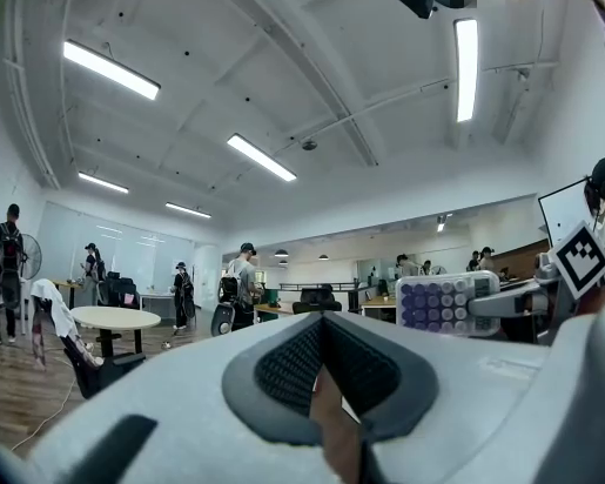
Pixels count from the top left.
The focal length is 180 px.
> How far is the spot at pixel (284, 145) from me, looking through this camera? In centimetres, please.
306.6cm
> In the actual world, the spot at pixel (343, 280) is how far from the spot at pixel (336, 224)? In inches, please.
108.5in
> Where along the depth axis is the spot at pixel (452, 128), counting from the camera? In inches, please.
77.5in
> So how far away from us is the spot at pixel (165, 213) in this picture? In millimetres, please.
4572mm
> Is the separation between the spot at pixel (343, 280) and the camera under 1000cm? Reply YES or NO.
YES
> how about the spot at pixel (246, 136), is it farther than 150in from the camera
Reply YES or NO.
NO
